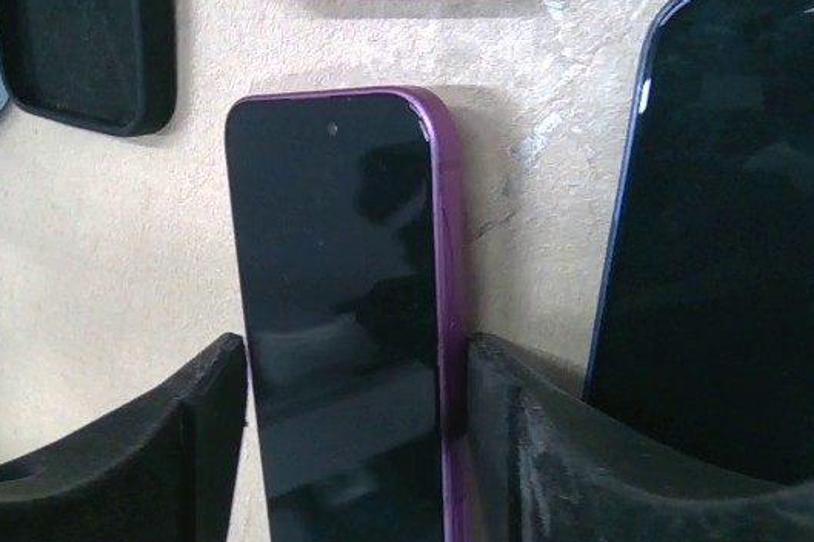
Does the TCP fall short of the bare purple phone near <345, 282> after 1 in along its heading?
No
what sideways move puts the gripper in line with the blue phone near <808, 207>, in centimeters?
Right 7 cm
